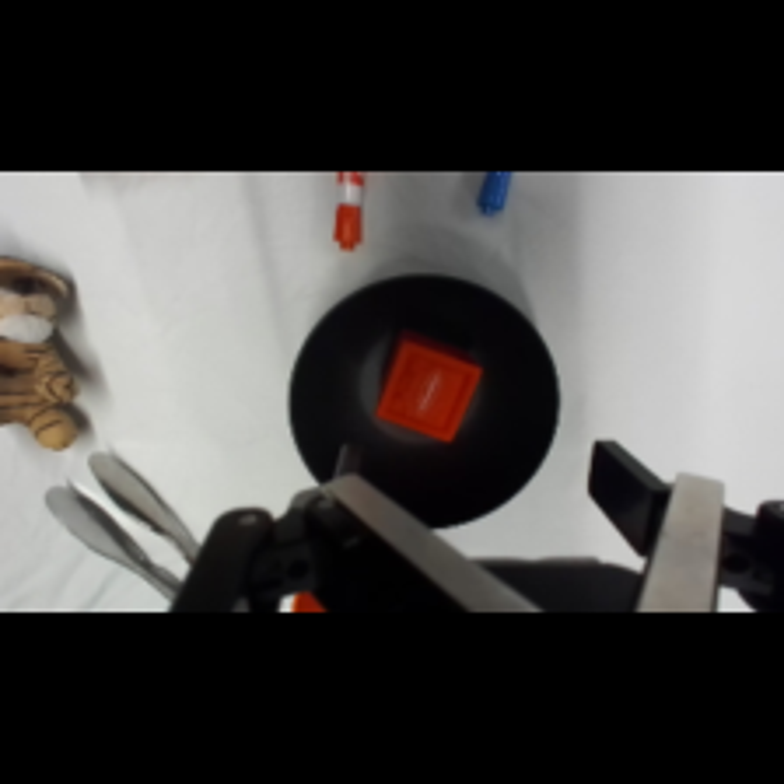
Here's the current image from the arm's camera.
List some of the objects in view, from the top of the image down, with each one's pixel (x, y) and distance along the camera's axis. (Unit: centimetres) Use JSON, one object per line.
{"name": "red marker", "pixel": [355, 208], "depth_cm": 28.6}
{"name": "orange plastic object", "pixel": [348, 218], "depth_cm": 28.6}
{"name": "black round bowl", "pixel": [337, 376], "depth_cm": 32.0}
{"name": "tiger plush toy", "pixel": [36, 383], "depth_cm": 29.8}
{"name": "orange plastic object", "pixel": [428, 390], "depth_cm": 29.1}
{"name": "silver butter knife", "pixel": [113, 477], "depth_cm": 34.1}
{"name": "silver butter knife", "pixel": [71, 509], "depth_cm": 35.0}

